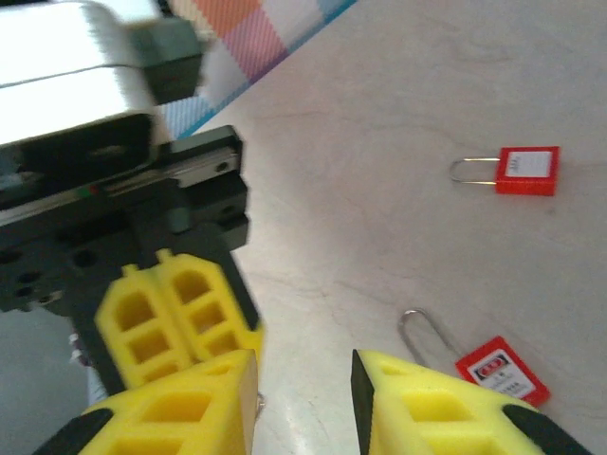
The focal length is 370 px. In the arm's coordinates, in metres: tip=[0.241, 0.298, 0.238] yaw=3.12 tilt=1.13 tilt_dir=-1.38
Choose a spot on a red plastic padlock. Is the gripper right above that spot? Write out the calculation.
Red plastic padlock: pixel (527, 171)
Spot straight below the gripper: (440, 450)
Error right in the image ≈ 0.119 m
Error up in the image ≈ 0.195 m
Image right, in the arm's axes = (cos(yaw), sin(yaw)) = (cos(3.12), sin(3.12)) = (-1.000, 0.022)
Image up, in the arm's axes = (-sin(yaw), cos(yaw)) = (-0.022, -1.000)
Move = error right * image right + error up * image up = 0.119 * (-1.000, 0.022) + 0.195 * (-0.022, -1.000) = (-0.123, -0.192) m
Target = tip + move = (0.241, 0.298) + (-0.123, -0.192) = (0.118, 0.106) m
Distance to move = sqrt((-0.123)^2 + (-0.192)^2) = 0.228 m
Lined up (within 0.02 m)? 0.228 >= 0.02, so no
